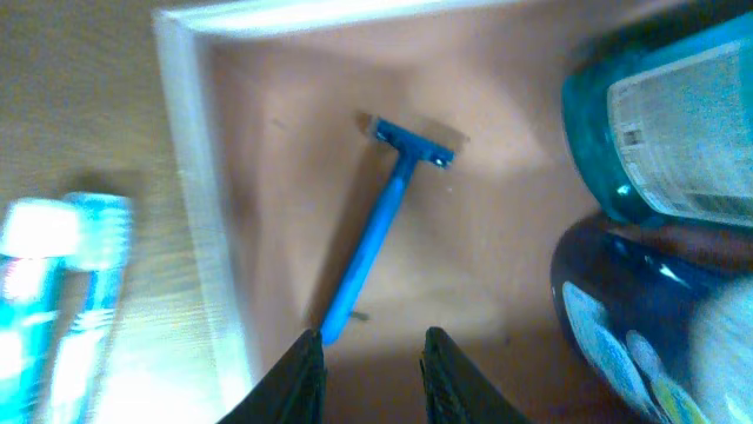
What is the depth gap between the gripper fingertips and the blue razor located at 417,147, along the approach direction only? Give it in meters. 0.115m
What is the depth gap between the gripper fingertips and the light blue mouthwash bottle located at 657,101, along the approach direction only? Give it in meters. 0.063m
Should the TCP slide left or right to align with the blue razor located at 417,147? Right
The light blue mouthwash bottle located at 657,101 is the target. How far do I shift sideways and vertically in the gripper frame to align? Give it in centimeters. Right by 9.7cm; up by 4.9cm
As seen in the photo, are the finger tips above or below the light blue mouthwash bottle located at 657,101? Below
